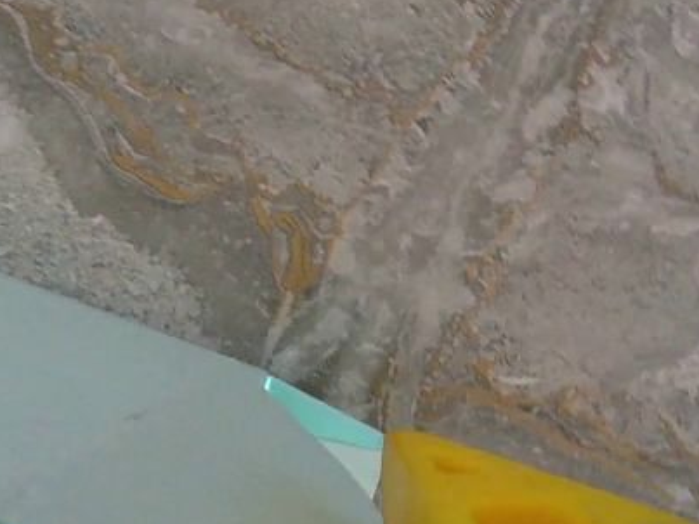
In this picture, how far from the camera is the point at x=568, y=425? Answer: About 0.184 meters from the camera.
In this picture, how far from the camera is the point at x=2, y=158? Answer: About 0.188 meters from the camera.
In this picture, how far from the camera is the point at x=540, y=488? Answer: About 0.078 meters from the camera.
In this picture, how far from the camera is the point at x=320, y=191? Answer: About 0.187 meters from the camera.
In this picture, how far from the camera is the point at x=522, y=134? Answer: About 0.187 meters from the camera.
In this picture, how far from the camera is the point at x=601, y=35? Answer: About 0.188 meters from the camera.
